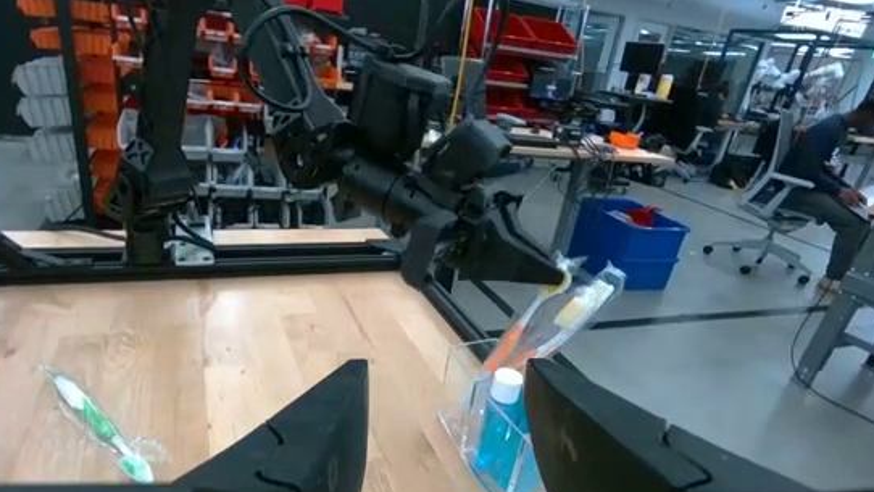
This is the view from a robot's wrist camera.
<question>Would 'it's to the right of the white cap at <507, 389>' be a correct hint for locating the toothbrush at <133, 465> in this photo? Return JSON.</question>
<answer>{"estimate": "no"}</answer>
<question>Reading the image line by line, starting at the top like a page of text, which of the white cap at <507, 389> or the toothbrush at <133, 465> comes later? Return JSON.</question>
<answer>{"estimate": "the toothbrush"}</answer>
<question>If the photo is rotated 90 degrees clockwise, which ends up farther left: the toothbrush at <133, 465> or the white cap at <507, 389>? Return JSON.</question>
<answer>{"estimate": "the toothbrush"}</answer>
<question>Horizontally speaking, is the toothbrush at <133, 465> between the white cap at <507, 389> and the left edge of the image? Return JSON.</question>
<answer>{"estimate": "yes"}</answer>
